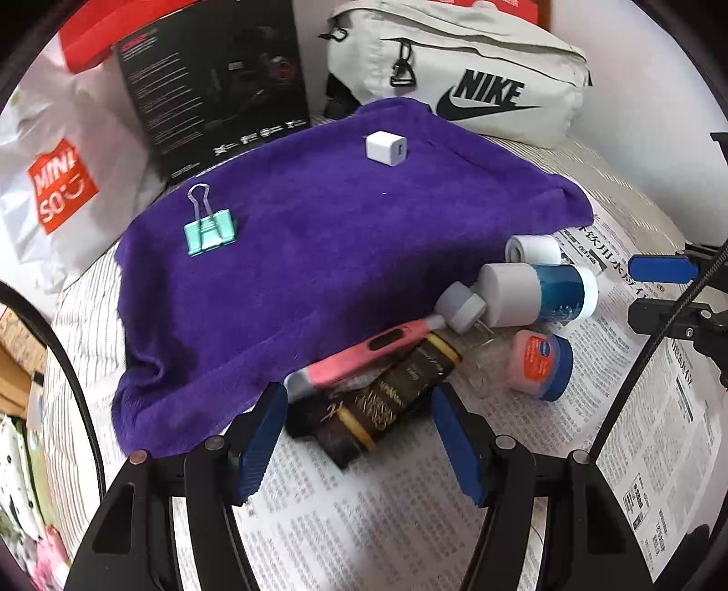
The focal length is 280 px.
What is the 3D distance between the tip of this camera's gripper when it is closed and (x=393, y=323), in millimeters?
38

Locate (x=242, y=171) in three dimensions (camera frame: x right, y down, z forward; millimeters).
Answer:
(-111, -137, 222)

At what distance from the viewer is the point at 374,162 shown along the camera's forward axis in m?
0.242

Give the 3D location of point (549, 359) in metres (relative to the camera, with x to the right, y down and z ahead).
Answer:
(0.096, 0.022, 0.117)

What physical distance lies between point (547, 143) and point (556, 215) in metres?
0.224

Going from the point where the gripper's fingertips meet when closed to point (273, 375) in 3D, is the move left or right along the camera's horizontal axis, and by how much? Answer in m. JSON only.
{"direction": "left", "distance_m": 0.040}

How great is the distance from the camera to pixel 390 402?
11.6 cm

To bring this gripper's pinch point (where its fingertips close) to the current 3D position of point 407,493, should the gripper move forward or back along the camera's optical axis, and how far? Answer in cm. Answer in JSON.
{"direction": "back", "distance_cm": 2.0}

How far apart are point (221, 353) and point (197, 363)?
0.059 ft

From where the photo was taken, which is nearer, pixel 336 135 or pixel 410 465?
pixel 410 465

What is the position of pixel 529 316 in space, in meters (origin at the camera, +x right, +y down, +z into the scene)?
(0.091, 0.000, 0.130)

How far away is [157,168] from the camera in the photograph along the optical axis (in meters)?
0.252

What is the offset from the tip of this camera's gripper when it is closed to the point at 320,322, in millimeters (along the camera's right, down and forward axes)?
(-17, -32, -9)

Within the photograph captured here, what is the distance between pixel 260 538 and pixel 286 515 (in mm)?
21

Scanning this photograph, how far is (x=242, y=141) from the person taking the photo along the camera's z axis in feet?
0.941

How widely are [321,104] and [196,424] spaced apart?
47.0 centimetres

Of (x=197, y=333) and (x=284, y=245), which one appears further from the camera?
(x=284, y=245)

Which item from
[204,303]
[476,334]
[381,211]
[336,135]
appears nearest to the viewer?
[476,334]

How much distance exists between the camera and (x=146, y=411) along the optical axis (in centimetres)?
9.9

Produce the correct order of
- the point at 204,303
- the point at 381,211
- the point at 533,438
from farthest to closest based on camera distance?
the point at 381,211 > the point at 204,303 > the point at 533,438

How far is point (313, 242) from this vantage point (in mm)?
189

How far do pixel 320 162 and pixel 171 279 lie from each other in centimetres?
17.7

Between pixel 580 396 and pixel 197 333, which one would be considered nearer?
pixel 580 396

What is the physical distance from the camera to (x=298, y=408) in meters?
0.126

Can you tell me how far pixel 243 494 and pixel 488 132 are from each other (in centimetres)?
41.5

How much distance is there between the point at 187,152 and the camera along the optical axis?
256 millimetres

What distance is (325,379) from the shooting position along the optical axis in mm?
130
